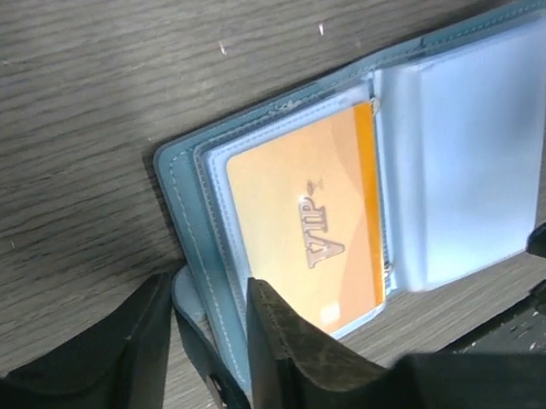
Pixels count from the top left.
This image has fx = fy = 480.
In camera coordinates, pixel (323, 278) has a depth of 17.5cm.
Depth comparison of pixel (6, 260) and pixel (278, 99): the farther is pixel (278, 99).
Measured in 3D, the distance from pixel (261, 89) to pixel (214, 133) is 2.1cm.
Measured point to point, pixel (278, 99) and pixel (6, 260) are 9.1cm apart.
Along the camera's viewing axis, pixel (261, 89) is 14.8cm out.
